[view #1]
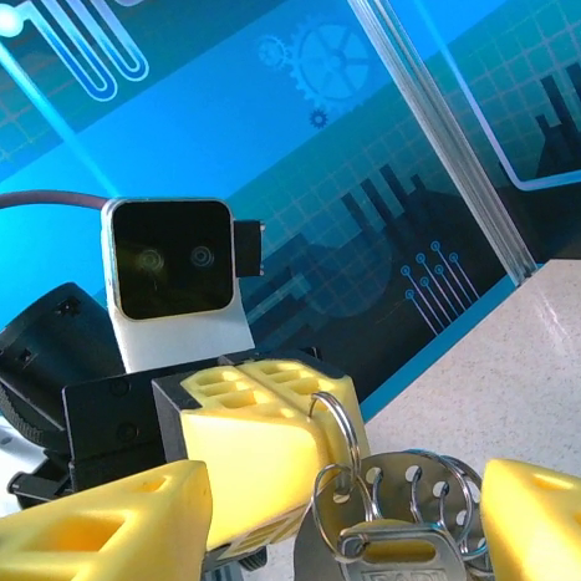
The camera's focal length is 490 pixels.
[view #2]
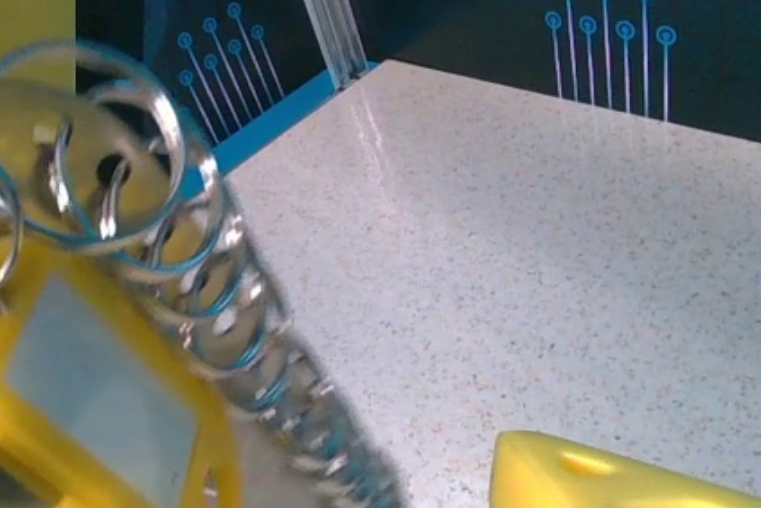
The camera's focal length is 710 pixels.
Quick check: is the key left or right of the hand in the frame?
left

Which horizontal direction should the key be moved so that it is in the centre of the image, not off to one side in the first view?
left

